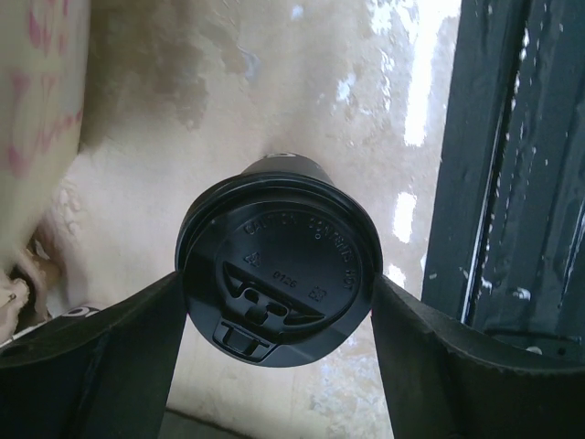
(1) Depth-wise, the spot at pixel (281, 273) or the spot at pixel (405, 140): which comes first?
Solution: The spot at pixel (281, 273).
(2) quick q: the spot at pixel (416, 234) under 0.62 meters from the cam?
Solution: Yes.
(3) Looking at this photo, would you say the spot at pixel (195, 305) is nearer to the camera than the spot at pixel (142, 369)?
Solution: No.
(4) what is distance between the spot at pixel (56, 422) and the spot at pixel (142, 369)
Solution: ~0.036 meters.
(5) I'd like to know the distance between the spot at pixel (195, 305) and the spot at pixel (405, 140).
Solution: ~0.188 meters.
(6) camera to the spot at pixel (56, 422) distance pls
Solution: ~0.064 meters.
(7) Estimate the distance that separates the spot at pixel (291, 196) and the spot at pixel (416, 234).
Solution: ~0.171 meters.
(8) Estimate depth: the spot at pixel (291, 196).
Solution: ~0.132 meters.
